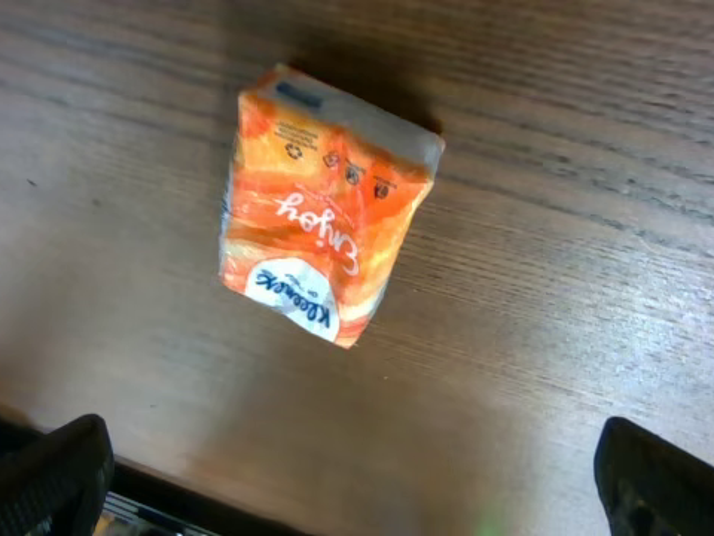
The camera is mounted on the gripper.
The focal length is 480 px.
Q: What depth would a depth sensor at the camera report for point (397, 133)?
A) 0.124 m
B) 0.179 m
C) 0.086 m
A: A
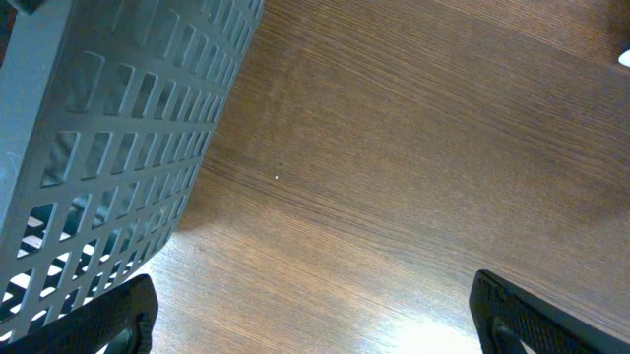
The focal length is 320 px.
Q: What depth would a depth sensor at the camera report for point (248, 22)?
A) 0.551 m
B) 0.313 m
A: B
